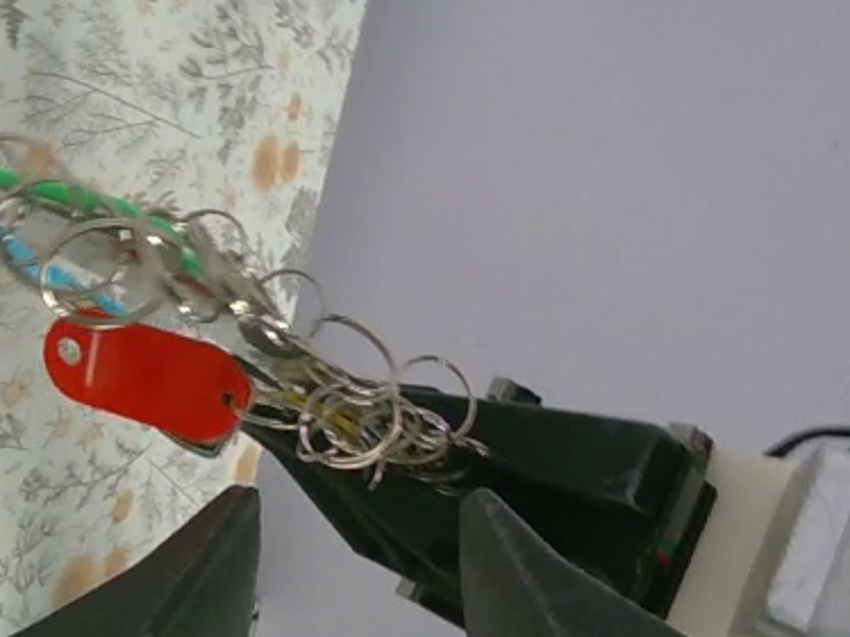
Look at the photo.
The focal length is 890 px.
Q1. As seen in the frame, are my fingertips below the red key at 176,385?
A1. Yes.

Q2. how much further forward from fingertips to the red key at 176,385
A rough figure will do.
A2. Around 2 inches forward.

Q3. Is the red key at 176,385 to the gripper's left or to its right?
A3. Pretty sure it's left.

